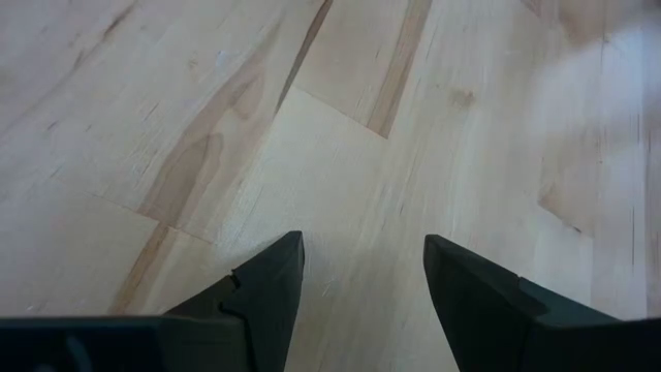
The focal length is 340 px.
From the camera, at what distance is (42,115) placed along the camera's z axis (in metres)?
0.090

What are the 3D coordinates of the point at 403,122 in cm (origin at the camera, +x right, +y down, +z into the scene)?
(3.0, -2.9, 14.4)

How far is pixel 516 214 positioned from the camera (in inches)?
6.35

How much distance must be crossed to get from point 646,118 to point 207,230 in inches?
12.21

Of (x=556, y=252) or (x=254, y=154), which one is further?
(x=556, y=252)

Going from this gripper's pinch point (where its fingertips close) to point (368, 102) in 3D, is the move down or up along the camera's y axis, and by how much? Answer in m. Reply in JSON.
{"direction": "up", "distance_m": 0.055}

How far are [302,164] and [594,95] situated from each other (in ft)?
0.709

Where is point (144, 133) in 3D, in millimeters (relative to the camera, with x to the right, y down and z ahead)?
(-57, -17, 100)

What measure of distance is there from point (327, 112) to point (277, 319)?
8.0 cm

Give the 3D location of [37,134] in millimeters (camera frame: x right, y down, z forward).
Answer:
(-79, -15, 89)

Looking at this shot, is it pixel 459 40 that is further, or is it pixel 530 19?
pixel 530 19

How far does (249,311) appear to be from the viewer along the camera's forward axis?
6.1cm

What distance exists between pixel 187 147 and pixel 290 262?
0.166ft

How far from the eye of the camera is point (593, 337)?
4.5cm

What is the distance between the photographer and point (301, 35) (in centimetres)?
13.2

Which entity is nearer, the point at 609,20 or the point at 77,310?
the point at 77,310

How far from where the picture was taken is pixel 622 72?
0.803 feet

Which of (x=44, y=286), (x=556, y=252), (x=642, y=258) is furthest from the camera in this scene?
(x=642, y=258)

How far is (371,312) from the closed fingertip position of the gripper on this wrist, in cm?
2.6

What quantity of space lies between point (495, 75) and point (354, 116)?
0.314 ft

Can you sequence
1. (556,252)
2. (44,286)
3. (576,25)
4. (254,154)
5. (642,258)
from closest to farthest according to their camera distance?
(44,286) < (254,154) < (556,252) < (642,258) < (576,25)

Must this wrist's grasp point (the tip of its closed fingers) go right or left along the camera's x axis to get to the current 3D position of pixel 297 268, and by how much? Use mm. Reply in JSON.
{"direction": "left", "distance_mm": 20}

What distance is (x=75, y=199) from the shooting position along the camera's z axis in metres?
0.089

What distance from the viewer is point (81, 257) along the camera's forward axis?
87 mm

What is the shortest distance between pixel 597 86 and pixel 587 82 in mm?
12

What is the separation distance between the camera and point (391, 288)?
0.407 ft

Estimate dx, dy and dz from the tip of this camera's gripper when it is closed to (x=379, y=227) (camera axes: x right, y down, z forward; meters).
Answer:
(0.007, -0.005, 0.018)
